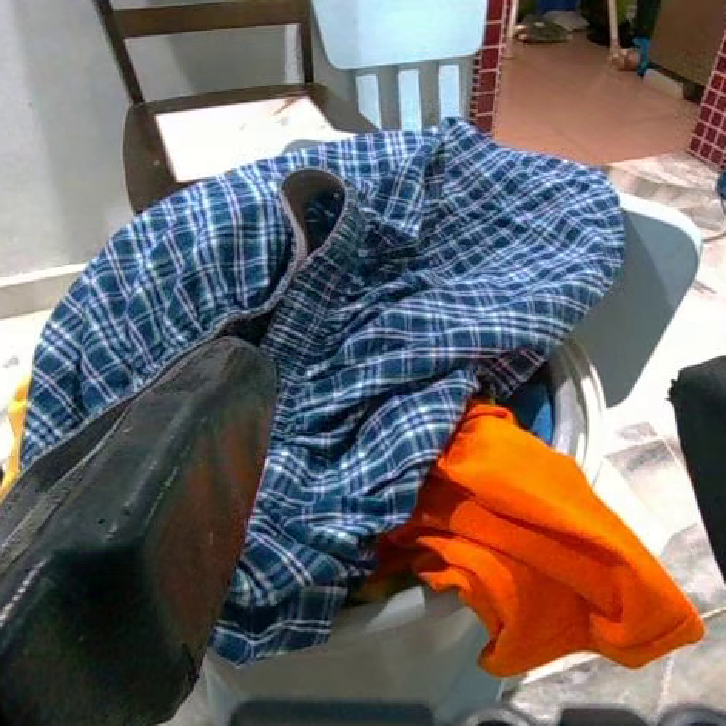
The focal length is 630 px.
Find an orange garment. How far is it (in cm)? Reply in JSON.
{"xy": [537, 555], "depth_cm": 29.5}
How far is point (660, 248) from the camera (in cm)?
47.9
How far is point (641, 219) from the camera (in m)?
0.474
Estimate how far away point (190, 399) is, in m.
0.076
